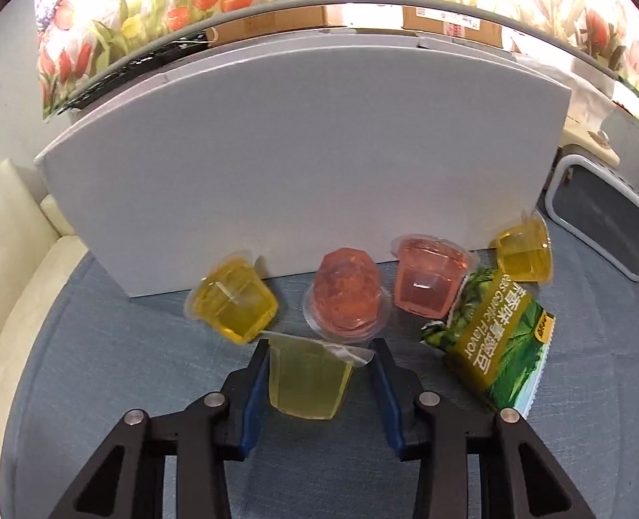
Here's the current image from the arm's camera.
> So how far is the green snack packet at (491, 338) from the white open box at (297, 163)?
approximately 114 mm
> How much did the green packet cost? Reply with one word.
Unknown
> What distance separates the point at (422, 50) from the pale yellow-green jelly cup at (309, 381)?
approximately 135 mm
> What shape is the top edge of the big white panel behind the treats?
Curved, like an arch
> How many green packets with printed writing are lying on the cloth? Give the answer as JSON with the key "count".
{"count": 1}
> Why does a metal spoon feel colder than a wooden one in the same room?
Metal conducts heat away from your hand faster than wood does.
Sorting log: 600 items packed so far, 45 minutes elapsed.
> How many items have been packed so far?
So far, 600 items have been packed.
